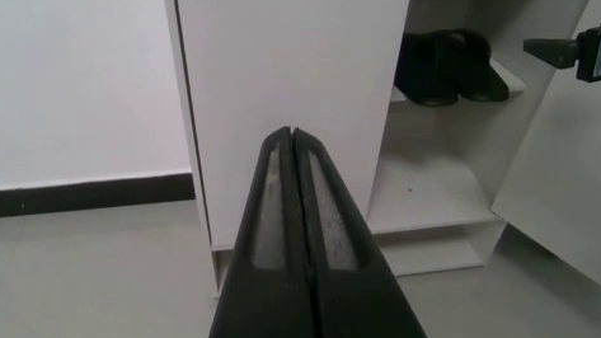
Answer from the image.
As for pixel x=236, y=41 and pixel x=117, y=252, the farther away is pixel x=117, y=252.
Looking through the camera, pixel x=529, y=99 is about 58 centimeters away.
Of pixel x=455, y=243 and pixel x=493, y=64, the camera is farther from pixel x=455, y=243.
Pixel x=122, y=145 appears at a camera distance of 71 centimeters.
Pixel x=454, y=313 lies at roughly 70 centimeters from the camera.
